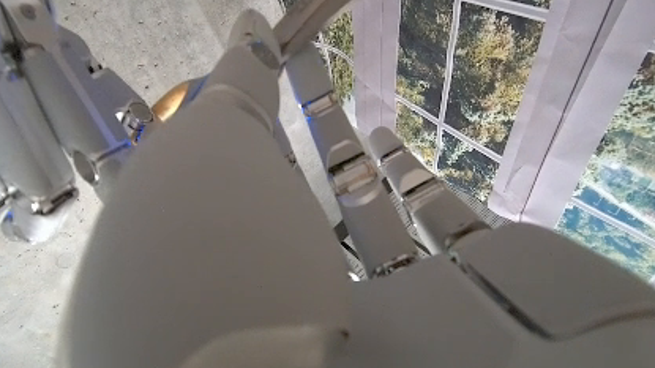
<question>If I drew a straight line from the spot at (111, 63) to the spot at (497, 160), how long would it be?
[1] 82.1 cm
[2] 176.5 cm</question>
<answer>1</answer>
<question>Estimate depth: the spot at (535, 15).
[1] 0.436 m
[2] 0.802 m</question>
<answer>1</answer>
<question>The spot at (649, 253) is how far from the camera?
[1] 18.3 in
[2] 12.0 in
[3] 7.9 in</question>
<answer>1</answer>
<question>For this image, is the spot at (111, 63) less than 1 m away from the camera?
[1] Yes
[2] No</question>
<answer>1</answer>
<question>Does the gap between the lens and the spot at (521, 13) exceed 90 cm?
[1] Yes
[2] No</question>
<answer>2</answer>
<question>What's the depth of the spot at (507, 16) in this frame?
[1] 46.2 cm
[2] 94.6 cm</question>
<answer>1</answer>
